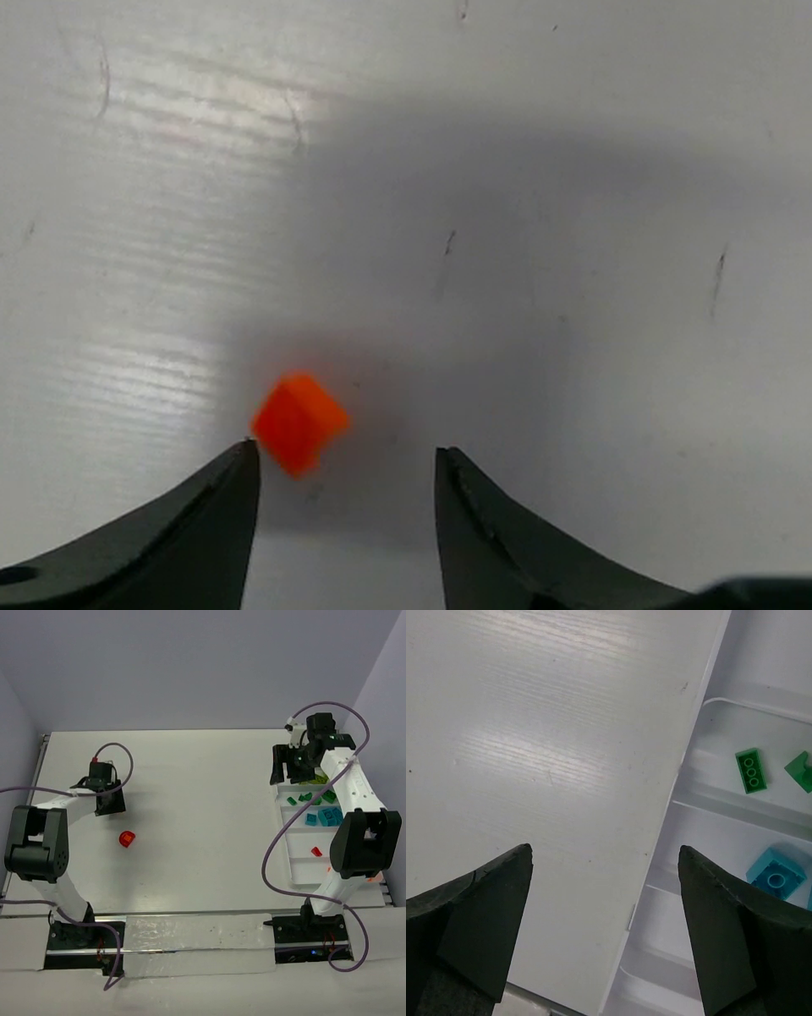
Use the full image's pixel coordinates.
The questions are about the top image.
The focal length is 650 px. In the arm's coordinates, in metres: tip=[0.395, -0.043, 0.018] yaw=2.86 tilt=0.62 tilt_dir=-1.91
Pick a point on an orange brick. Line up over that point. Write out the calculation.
Orange brick: pixel (299, 422)
Where the gripper would land: (345, 441)
Gap right in the picture ≈ -0.011 m
Gap up in the picture ≈ 0.005 m
Picture right, in the arm's axes = (cos(yaw), sin(yaw)) = (cos(2.86), sin(2.86)) = (-0.961, 0.278)
Picture up, in the arm's axes = (-sin(yaw), cos(yaw)) = (-0.278, -0.961)
Move = gap right × picture right + gap up × picture up = -0.011 × (-0.961, 0.278) + 0.005 × (-0.278, -0.961) = (0.009, -0.008) m
Goal = tip + move = (0.395, -0.043) + (0.009, -0.008) = (0.404, -0.051) m
Distance to move = √(0.009² + (-0.008)²) = 0.012 m
Lined up to begin with (within 0.02 m)? 0.012 < 0.02, so yes
